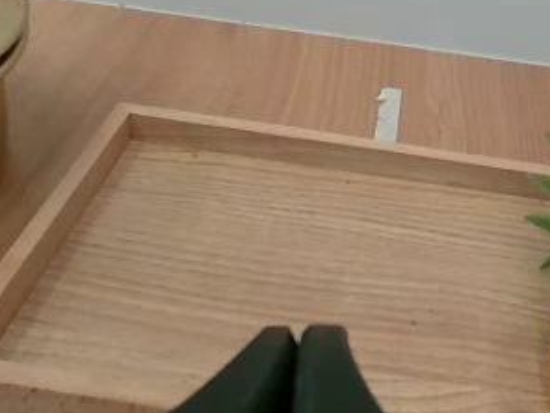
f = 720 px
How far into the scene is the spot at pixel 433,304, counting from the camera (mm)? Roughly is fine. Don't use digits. two hundred eighty millimetres
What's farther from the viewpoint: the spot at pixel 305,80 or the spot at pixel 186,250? the spot at pixel 305,80
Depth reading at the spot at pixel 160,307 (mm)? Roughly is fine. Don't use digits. two hundred seventy-nine millimetres
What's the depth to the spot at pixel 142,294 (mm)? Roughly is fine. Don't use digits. two hundred eighty-three millimetres
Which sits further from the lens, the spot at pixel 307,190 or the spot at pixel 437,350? the spot at pixel 307,190
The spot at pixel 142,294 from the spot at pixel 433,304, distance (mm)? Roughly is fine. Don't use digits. one hundred eleven millimetres
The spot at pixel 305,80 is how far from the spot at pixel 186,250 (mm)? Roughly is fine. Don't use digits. one hundred sixty-five millimetres
